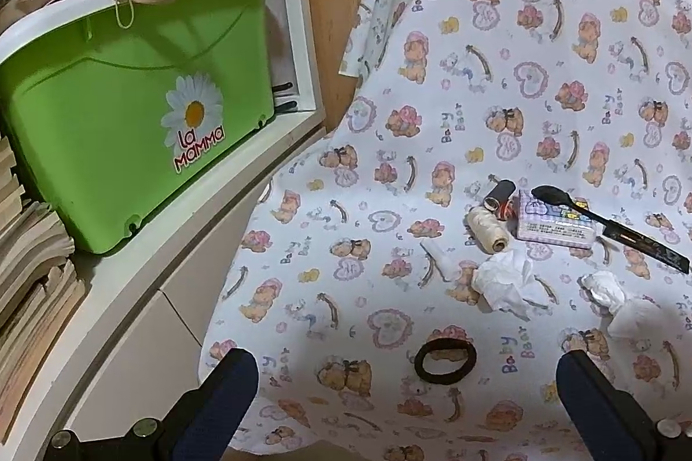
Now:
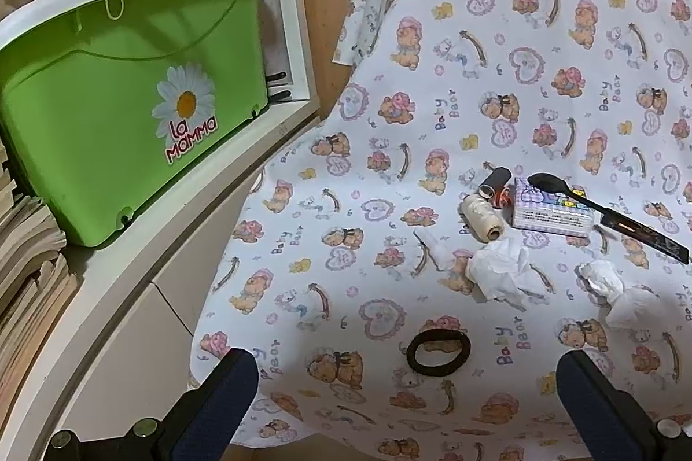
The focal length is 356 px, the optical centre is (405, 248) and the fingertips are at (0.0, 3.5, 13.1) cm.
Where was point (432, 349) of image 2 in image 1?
[438, 358]
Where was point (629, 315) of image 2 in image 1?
[630, 325]
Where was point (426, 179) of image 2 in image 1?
[432, 191]
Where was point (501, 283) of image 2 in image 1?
[506, 294]
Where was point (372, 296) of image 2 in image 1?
[380, 306]
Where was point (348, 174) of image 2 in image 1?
[356, 185]
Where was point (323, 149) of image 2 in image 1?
[331, 161]
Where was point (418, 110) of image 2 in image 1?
[425, 124]
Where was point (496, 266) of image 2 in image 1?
[501, 277]
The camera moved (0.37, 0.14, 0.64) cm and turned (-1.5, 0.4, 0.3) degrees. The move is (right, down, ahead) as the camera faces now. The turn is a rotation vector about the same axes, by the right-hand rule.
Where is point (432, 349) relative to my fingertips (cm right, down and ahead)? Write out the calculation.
Match in image 1: (438, 358)
Lens distortion: small
With the camera's turn undone = (438, 358) rotated by (1.5, -0.4, -0.3) degrees = (436, 348)
Shift in x = 436 - 432 = 4 px, too small to triangulate
Depth by eye ≈ 22.2 cm
Right of the camera ≈ 1.7 cm
Down from the camera ≈ 6.5 cm
From the fingertips = (right, down, depth) - fingertips = (1.7, 6.5, 22.2) - (0.0, 3.5, 13.1) = (1.7, 3.0, 9.1) cm
Between the fingers? no
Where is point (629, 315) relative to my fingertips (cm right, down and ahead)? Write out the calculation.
Match in image 1: (630, 325)
Lens distortion: too large to triangulate
Depth by eye ≈ 21.9 cm
Right of the camera ≈ 16.2 cm
Down from the camera ≈ 4.9 cm
From the fingertips = (right, down, depth) - fingertips = (16.2, 4.9, 21.9) - (0.0, 3.5, 13.1) = (16.2, 1.4, 8.8) cm
Between the fingers? no
